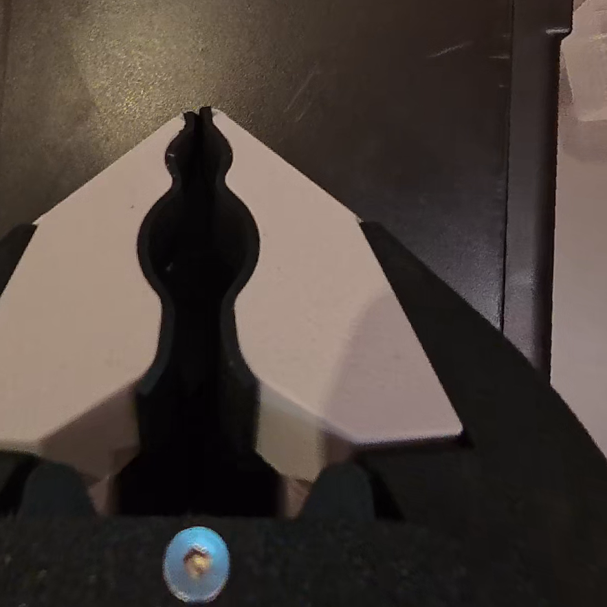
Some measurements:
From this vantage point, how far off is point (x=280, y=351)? Approx. 7.8 cm
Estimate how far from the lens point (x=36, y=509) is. Approx. 5.9 cm
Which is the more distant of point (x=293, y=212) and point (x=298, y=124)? Point (x=298, y=124)
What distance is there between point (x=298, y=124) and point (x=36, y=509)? Approx. 11.4 cm
